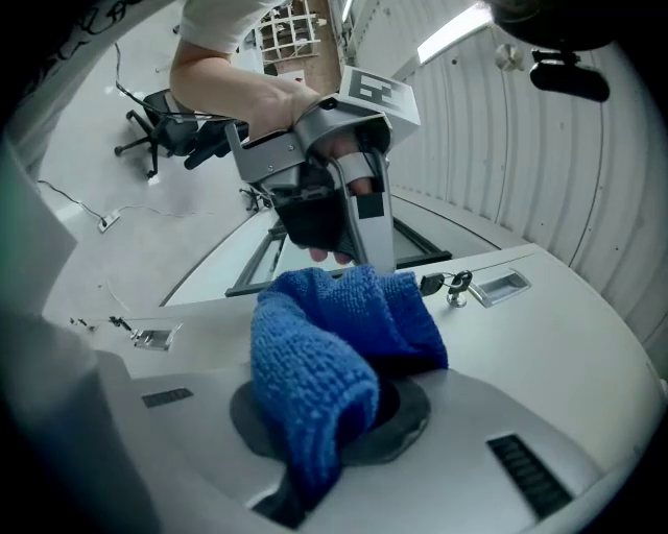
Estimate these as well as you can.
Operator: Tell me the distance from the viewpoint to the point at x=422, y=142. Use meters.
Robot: ~1.654 meters.
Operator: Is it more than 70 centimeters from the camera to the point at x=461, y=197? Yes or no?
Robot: Yes.
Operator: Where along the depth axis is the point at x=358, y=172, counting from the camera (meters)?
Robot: ~0.101 meters.
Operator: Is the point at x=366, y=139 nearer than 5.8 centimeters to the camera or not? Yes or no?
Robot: No.
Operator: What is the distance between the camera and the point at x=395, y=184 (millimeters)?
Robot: ~2742 millimeters.
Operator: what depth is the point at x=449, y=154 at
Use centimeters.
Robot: ~130.3 centimeters.
